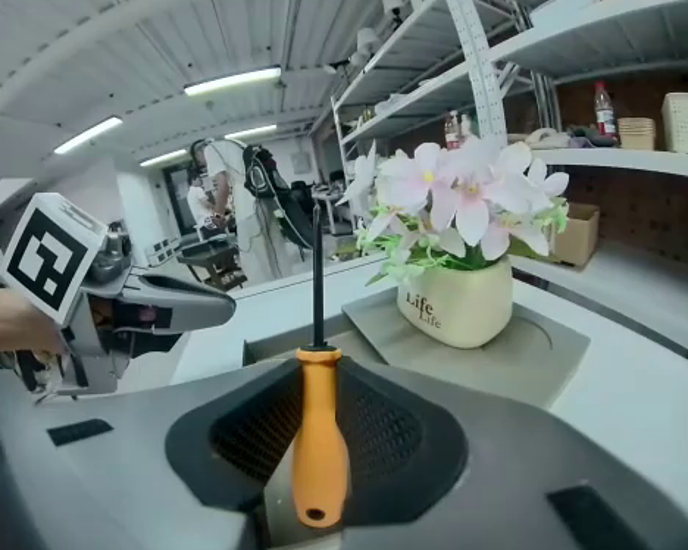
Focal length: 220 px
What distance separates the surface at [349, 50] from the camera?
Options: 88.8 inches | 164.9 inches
88.8 inches
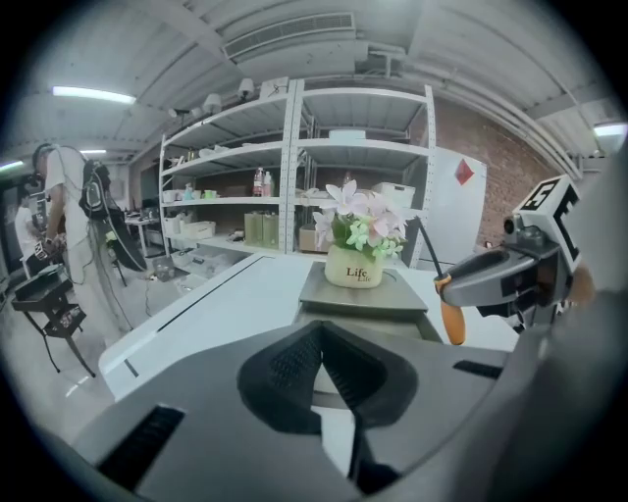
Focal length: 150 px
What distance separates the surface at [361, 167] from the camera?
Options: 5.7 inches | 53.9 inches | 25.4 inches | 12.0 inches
53.9 inches
